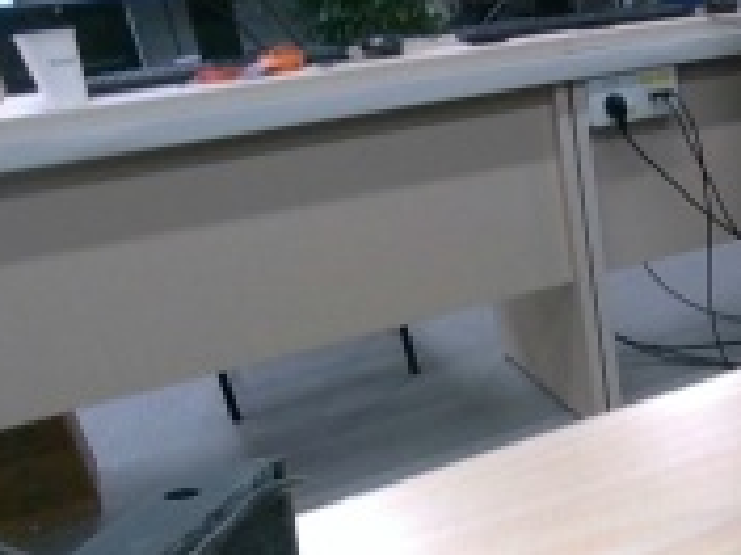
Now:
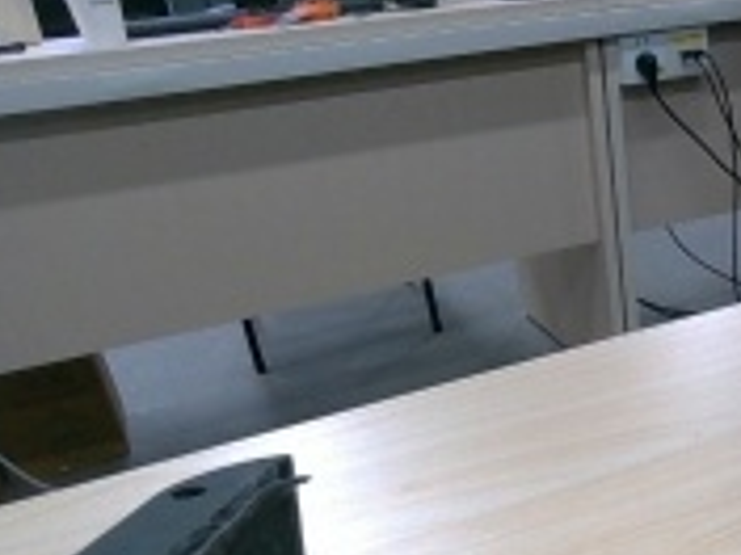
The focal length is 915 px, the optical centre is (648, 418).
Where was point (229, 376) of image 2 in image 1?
[204, 425]
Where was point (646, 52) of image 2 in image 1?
[614, 94]
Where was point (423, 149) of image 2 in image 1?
[392, 197]
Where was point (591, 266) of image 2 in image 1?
[567, 308]
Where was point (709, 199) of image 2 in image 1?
[683, 234]
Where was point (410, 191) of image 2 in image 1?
[381, 239]
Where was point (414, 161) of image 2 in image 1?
[384, 210]
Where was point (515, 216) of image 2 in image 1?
[488, 260]
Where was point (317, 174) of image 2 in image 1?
[286, 226]
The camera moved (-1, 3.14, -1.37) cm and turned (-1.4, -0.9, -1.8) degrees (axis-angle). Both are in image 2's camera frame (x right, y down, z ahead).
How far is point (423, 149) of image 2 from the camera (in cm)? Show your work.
Same point in image 1: (392, 197)
Lens distortion: small
With the camera's turn undone = (392, 197) rotated by (1.4, 0.9, 1.8) degrees = (413, 166)
Disparity in y = 166 − 149 = 17 px
Pixels from centre = 166 − 418 = -252 px
Depth = (focal length × move down − pixels from centre × move ahead) / disparity = (915 × 3.14 − (-252) × (-1.37)) / 17 = (2873.1 − 345.24) / 17 = 2527.86 / 17 = 148.7 cm
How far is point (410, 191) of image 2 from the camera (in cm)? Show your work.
Same point in image 1: (381, 239)
Lens distortion: small
With the camera's turn undone = (381, 239) rotated by (1.4, 0.9, 1.8) degrees = (401, 208)
Disparity in y = 208 − 191 = 17 px
Pixels from centre = 208 − 418 = -210 px
Depth = (focal length × move down − pixels from centre × move ahead) / disparity = (915 × 3.14 − (-210) × (-1.37)) / 17 = (2873.1 − 287.7) / 17 = 2585.4 / 17 = 152.1 cm
